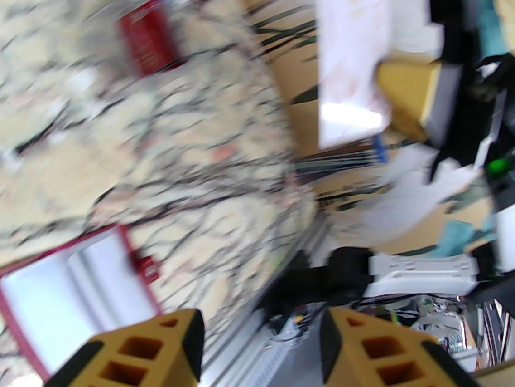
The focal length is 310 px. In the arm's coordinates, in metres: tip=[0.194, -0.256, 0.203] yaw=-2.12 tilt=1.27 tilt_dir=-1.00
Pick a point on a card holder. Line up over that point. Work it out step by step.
Card holder: at (27, 307)
Spot straight below the gripper: (56, 302)
Error right in the image ≈ -0.025 m
Error up in the image ≈ -0.012 m
Image right, in the arm's axes = (cos(yaw), sin(yaw)) = (cos(-2.12), sin(-2.12)) = (-0.522, -0.853)
Image up, in the arm's axes = (-sin(yaw), cos(yaw)) = (0.853, -0.522)
Move = error right × image right + error up × image up = -0.025 × (-0.522, -0.853) + (-0.012) × (0.853, -0.522) = (0.003, 0.028) m
Target = tip + move = (0.194, -0.256) + (0.003, 0.028) = (0.197, -0.228) m
Distance to move = √(0.003² + 0.028²) = 0.028 m
Lined up before moving (within 0.02 m)? 0.028 ≥ 0.02, so no
